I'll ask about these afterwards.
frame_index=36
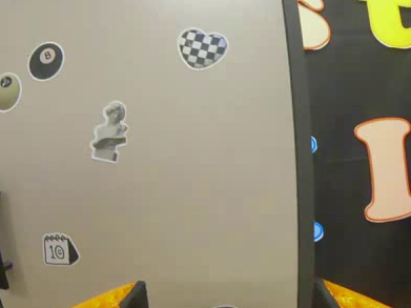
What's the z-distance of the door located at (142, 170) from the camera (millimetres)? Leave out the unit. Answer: 322
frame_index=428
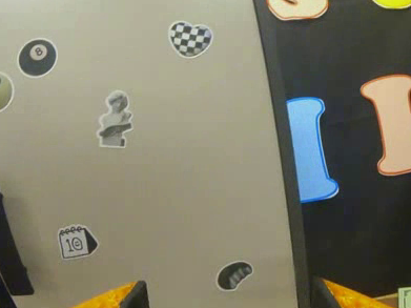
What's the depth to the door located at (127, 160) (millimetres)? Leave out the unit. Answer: 358
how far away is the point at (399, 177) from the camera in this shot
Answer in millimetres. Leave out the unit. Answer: 836
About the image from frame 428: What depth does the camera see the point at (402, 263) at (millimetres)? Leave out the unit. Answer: 823
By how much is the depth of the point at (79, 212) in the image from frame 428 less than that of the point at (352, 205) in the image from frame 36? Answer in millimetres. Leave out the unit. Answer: 474
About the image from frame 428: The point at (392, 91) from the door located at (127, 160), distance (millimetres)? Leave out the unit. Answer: 821
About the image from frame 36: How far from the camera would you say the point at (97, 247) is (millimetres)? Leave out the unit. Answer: 323
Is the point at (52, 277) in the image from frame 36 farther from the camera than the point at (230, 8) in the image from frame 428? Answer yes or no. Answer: no
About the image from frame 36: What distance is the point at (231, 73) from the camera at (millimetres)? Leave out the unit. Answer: 316
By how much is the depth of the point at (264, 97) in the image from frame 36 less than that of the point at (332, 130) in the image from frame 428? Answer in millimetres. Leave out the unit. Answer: 547
